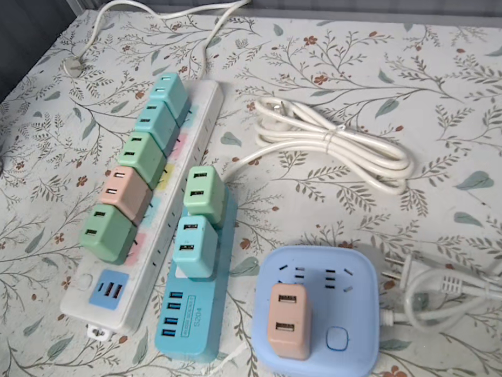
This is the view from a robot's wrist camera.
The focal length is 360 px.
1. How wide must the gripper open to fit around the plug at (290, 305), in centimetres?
I'd estimate 2.9 centimetres.
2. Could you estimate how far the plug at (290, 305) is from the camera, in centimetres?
Around 25.1 centimetres.
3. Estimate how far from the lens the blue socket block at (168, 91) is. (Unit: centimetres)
The depth is 40.8 centimetres.
